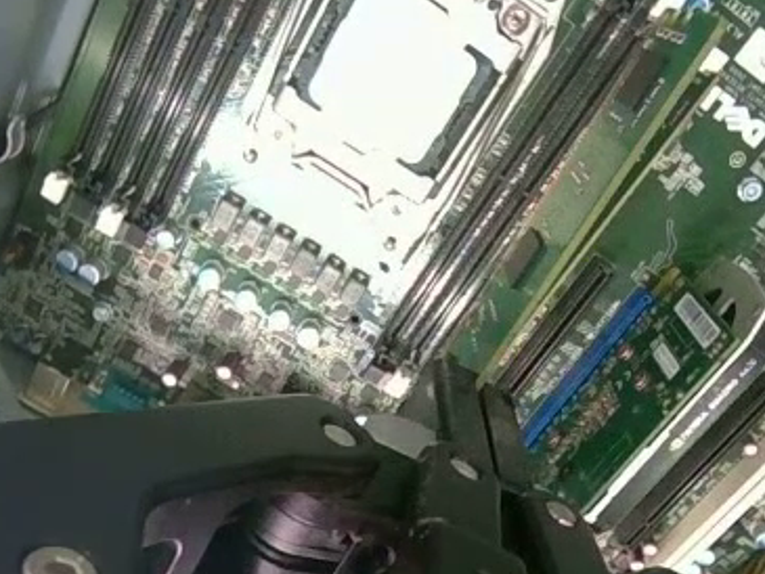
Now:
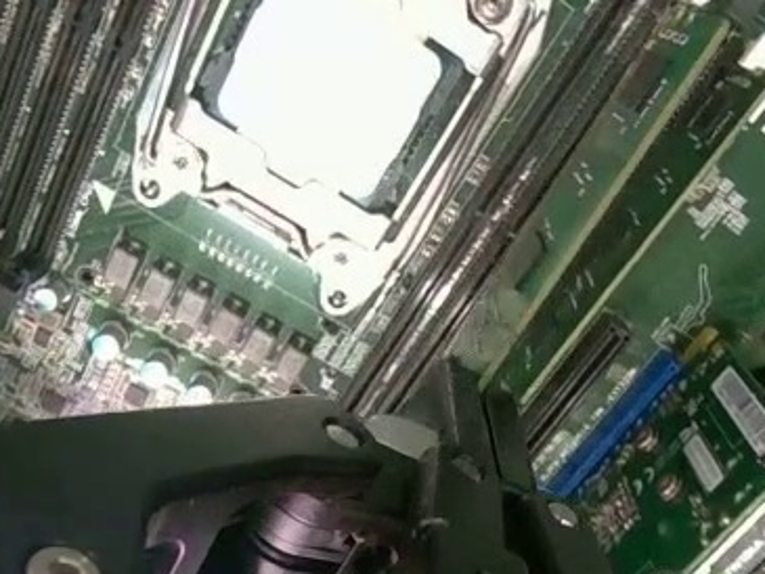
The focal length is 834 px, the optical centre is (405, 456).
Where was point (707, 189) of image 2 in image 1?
[672, 161]
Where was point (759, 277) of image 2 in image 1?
[712, 229]
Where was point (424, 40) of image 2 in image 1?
[464, 46]
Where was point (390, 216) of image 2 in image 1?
[434, 178]
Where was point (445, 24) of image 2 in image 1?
[480, 34]
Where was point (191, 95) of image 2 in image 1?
[288, 83]
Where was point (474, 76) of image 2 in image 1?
[500, 73]
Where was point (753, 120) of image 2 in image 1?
[706, 108]
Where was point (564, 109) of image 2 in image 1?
[566, 99]
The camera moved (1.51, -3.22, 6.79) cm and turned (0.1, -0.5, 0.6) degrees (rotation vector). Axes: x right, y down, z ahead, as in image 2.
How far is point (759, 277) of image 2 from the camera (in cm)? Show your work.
Same point in image 1: (712, 229)
Lens distortion: small
Corrected for the turn = (712, 229) rotated by (-0.1, 0.5, -0.6) degrees = (718, 227)
Disparity in y = 227 − 277 = -50 px
Pixels from centre = 227 − 456 = -229 px
Depth = (focal length × move down − pixels from centre × move ahead) / disparity = (834 × (-3.22) − (-229) × 6.79) / (-50) = (-2685.48 − (-1554.91)) / (-50) = -1130.57 / (-50) = 22.6 cm
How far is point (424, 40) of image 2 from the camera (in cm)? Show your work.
Same point in image 1: (464, 46)
Lens distortion: small
Corrected for the turn = (464, 46) rotated by (-0.1, 0.5, -0.6) degrees = (467, 47)
Disparity in x = 467 − 424 = 43 px
Pixels from centre = 467 − 405 = 62 px
Depth = (focal length × move right − pixels from centre × move ahead) / disparity = (834 × 1.51 − 62 × 6.79) / 43 = (1259.34 − 420.98) / 43 = 838.36 / 43 = 19.5 cm
